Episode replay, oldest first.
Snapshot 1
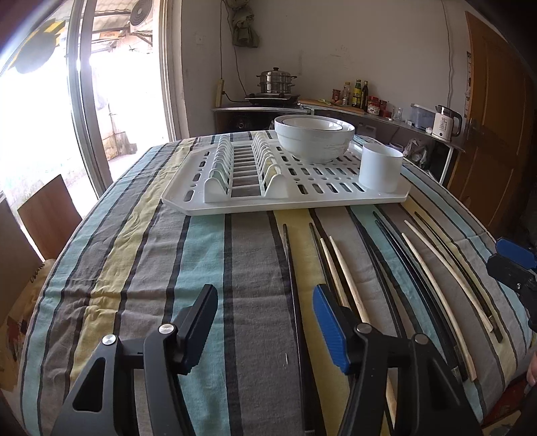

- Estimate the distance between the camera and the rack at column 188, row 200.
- Relative to the camera, the rack at column 188, row 200 sits at a depth of 264mm.
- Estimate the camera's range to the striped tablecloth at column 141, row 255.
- The striped tablecloth at column 141, row 255 is at a depth of 205mm.
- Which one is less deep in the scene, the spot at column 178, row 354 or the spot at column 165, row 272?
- Between the spot at column 178, row 354 and the spot at column 165, row 272, the one that comes first in depth is the spot at column 178, row 354.
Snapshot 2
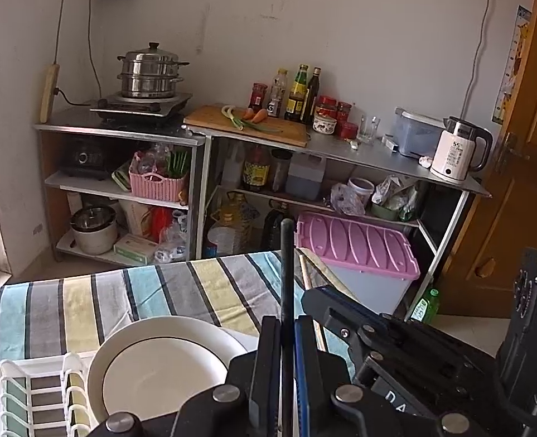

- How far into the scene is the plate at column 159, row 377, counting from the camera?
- The plate at column 159, row 377 appears at a camera distance of 282mm.
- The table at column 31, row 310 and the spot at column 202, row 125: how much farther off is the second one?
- The depth gap between the table at column 31, row 310 and the farther spot at column 202, row 125 is 769mm.
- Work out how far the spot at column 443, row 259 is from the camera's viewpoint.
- The spot at column 443, row 259 appears at a camera distance of 1446mm.
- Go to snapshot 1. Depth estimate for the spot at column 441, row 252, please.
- The spot at column 441, row 252 is at a depth of 186mm.
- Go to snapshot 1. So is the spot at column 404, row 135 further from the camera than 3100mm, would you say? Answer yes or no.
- No.
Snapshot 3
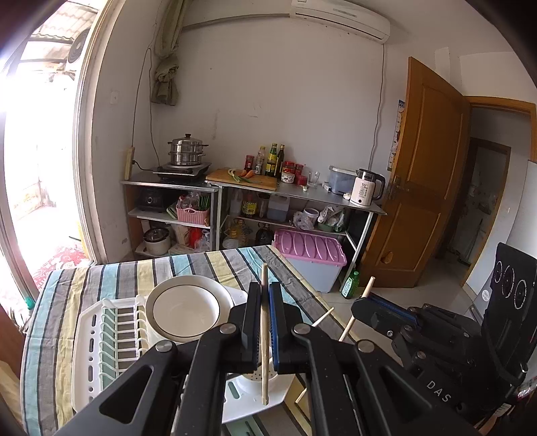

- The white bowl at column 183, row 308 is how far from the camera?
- Seen from the camera, the white bowl at column 183, row 308 lies at a depth of 332mm.
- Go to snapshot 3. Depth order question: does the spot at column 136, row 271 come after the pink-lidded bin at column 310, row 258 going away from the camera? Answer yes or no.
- No.
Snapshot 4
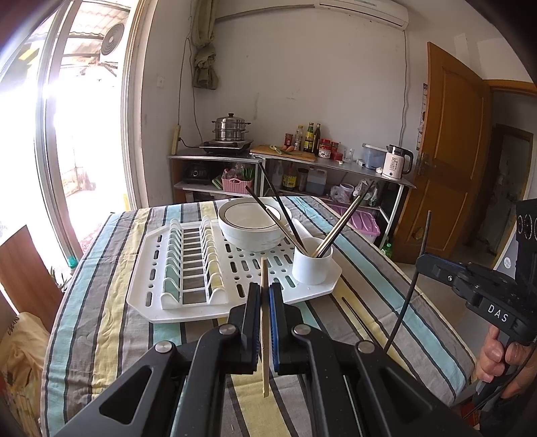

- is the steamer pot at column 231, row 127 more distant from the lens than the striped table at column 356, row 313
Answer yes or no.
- Yes.
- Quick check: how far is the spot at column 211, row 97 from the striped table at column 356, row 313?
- The 3D distance between the spot at column 211, row 97 and the striped table at column 356, row 313 comes to 1924mm.
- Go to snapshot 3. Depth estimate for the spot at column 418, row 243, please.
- The range from the camera to the spot at column 418, row 243 is 1447mm.
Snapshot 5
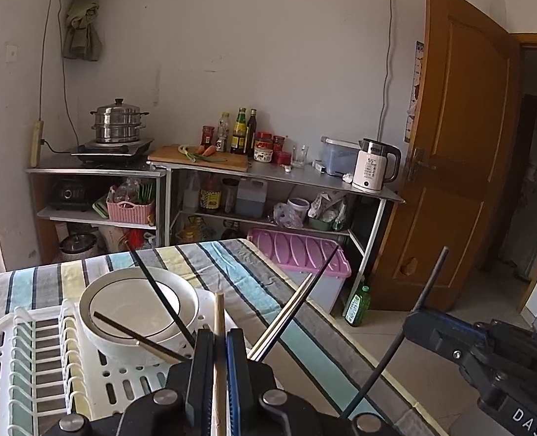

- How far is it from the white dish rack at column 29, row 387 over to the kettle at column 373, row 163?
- Measured in 3D, the distance from the white dish rack at column 29, row 387 to the kettle at column 373, row 163 is 1396mm.
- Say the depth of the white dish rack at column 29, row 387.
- From where the picture was taken, the white dish rack at column 29, row 387 is about 234mm away.
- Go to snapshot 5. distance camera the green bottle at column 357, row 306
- Relative to the camera, the green bottle at column 357, row 306 sits at a depth of 1527mm.
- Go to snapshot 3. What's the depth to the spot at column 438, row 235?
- The camera is separated from the spot at column 438, row 235 by 1400mm.
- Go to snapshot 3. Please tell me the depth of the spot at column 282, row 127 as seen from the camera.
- The distance between the camera and the spot at column 282, row 127 comes out to 1437mm.
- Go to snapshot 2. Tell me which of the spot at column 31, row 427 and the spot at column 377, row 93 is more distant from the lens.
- Measured from the camera, the farther of the spot at column 31, row 427 and the spot at column 377, row 93 is the spot at column 377, row 93.
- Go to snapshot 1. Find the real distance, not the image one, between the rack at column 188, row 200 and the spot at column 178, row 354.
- The rack at column 188, row 200 and the spot at column 178, row 354 are 231mm apart.
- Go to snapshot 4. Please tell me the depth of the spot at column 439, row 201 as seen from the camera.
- Along the camera's viewing axis, the spot at column 439, row 201 is 1231mm out.
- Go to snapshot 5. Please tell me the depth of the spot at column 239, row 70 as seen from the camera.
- The range from the camera to the spot at column 239, row 70 is 1529mm.
